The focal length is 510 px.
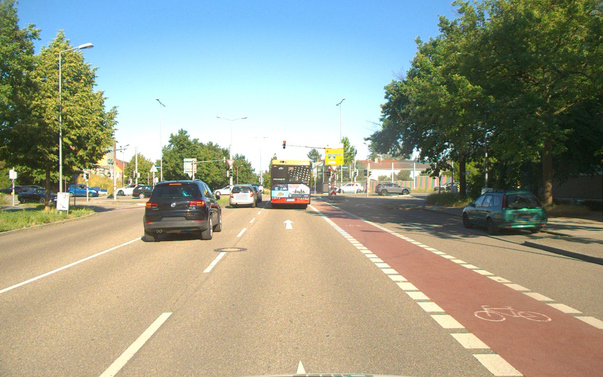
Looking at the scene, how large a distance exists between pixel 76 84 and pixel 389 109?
2034 cm

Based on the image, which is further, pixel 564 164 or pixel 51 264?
pixel 564 164

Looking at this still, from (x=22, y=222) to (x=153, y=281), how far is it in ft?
50.6

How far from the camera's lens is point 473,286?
805cm

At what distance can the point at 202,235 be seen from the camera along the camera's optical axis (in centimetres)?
1386

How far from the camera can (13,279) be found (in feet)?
29.2

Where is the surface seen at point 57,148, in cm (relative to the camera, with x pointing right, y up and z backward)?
(-1317, 187, -2677)

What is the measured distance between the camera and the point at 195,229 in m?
13.6

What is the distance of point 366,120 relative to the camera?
3751cm

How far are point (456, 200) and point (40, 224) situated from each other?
81.1ft

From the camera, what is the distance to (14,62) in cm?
1933

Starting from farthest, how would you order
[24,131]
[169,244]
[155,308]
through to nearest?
[24,131] > [169,244] > [155,308]

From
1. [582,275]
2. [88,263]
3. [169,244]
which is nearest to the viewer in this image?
[582,275]

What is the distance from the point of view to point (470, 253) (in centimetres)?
1224

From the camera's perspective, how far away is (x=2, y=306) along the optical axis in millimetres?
6805

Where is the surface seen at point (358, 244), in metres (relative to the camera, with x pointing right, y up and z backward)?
(1.41, -1.51, -13.71)

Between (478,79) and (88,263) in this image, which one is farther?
(478,79)

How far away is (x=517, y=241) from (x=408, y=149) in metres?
24.2

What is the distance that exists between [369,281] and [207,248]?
5438 millimetres

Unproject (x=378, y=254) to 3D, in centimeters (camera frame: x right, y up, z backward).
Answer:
(167, -152, -1165)

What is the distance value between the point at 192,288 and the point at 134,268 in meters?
2.61

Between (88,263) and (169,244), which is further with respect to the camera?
(169,244)

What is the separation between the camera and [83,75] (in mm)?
29659
